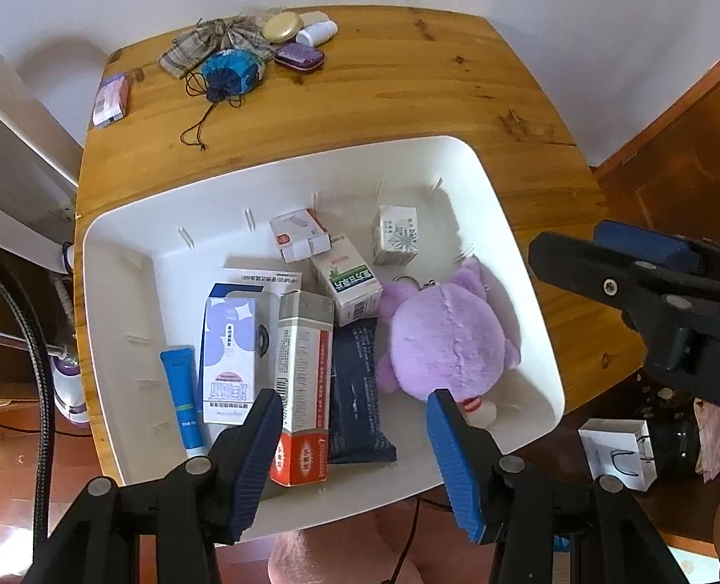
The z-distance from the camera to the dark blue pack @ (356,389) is 24 centimeters.
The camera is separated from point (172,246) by 26 centimeters.
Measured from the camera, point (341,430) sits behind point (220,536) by 17 centimeters.
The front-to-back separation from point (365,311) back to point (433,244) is 4 centimeters.
